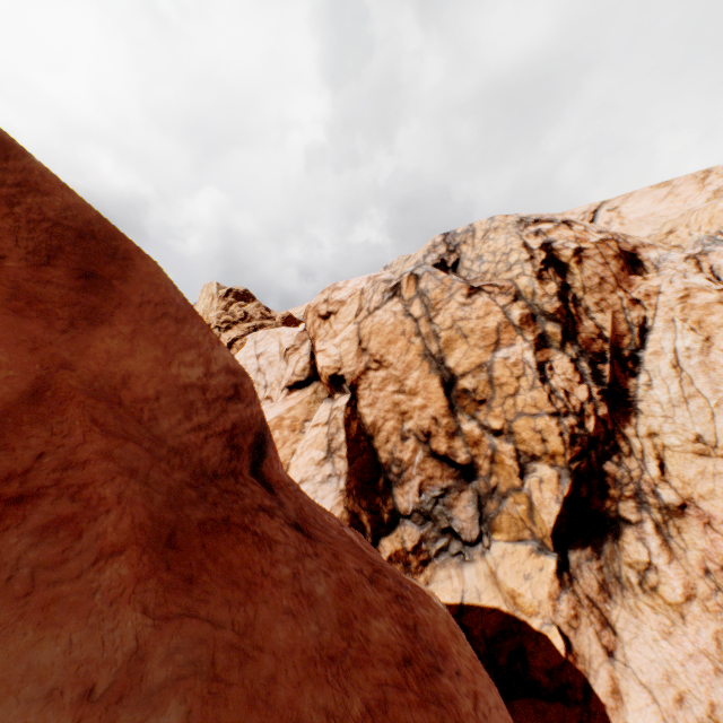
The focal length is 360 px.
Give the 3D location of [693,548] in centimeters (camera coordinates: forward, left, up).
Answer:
(1385, -1270, -716)

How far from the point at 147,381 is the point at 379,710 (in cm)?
231

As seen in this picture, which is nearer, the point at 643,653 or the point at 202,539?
the point at 202,539

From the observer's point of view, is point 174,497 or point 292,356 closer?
point 174,497

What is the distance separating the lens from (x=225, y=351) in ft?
8.57

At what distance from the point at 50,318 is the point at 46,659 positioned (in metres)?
1.36

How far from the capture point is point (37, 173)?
70.5 inches

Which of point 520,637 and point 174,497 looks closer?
point 174,497

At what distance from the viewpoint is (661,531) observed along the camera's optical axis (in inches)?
564

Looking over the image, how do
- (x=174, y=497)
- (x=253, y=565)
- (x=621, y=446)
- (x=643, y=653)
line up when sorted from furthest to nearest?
(x=621, y=446) → (x=643, y=653) → (x=253, y=565) → (x=174, y=497)

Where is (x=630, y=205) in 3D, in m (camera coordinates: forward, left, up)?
(51.06, -38.06, 22.10)

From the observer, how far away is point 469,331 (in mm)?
18156

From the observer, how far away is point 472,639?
13.8 m

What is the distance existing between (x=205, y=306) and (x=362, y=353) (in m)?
51.1

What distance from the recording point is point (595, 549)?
15.2 metres

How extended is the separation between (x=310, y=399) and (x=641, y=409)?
1858cm

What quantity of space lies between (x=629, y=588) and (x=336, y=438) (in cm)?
1387

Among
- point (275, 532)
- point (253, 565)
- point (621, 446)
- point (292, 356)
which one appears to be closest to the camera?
point (253, 565)

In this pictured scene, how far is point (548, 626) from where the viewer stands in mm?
12938

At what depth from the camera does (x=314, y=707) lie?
5.94ft

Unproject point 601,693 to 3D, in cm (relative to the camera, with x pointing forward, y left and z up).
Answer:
(1131, -751, -1038)

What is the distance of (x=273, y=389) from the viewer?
97.6ft

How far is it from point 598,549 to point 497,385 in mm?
7840
